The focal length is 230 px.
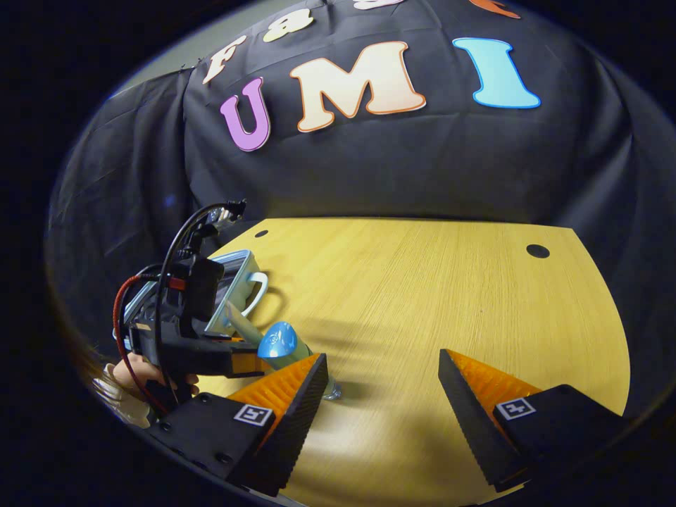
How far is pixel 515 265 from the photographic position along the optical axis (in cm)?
35.7

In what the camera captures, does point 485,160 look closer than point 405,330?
No

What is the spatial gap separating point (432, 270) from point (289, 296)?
0.301m

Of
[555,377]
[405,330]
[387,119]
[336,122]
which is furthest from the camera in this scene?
[336,122]

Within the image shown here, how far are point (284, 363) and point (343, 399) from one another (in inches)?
5.28

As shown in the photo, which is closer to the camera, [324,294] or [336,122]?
[324,294]

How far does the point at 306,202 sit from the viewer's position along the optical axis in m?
0.783

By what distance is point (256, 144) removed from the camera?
2.317 ft

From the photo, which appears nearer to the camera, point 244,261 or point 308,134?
point 244,261

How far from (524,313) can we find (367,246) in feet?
1.306

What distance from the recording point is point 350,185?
0.660 m

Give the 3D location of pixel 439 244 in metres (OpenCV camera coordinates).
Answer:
(0.236, -0.025, 0.498)

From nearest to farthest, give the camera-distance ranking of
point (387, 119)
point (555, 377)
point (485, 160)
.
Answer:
point (555, 377) < point (485, 160) < point (387, 119)

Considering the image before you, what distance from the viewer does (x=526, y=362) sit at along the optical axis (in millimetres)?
188

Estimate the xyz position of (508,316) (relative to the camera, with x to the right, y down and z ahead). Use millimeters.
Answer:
(258, 112, 268)

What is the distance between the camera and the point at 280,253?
664mm

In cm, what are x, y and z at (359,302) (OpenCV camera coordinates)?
(3.7, 10.0, 40.3)

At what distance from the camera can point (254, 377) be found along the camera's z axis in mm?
301

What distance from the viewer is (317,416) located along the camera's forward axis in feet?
0.735

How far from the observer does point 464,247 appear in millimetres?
461

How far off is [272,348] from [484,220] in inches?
24.17

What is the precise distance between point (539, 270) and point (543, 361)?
0.237 meters

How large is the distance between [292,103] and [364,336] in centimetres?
74.5
